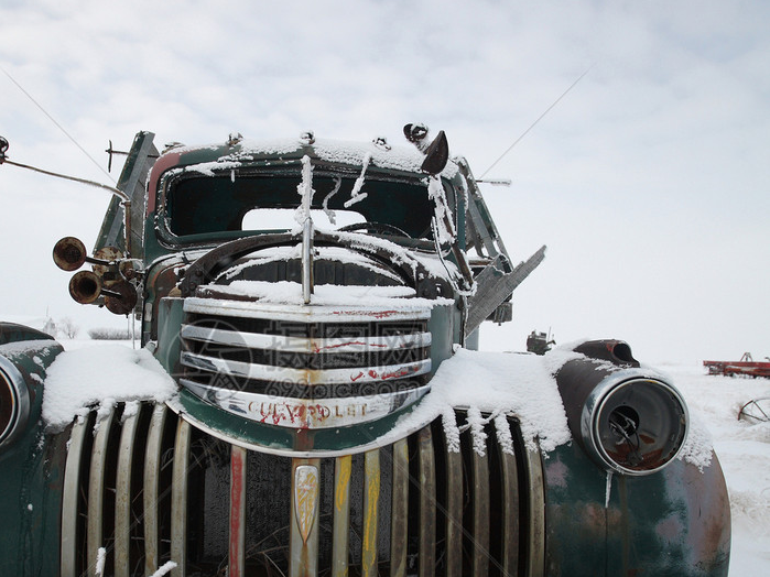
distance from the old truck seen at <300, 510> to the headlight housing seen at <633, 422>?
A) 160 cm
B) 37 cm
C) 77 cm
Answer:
C
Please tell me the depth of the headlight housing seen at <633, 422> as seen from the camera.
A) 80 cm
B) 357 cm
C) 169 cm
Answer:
C
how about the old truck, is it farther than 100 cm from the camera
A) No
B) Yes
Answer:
B
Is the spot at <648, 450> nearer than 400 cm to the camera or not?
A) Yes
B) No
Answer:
A
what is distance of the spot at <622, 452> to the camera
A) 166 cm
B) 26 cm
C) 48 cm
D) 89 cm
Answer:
A
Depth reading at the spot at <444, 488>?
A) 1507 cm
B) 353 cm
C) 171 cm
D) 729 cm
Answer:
C
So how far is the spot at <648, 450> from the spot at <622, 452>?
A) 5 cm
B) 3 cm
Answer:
A
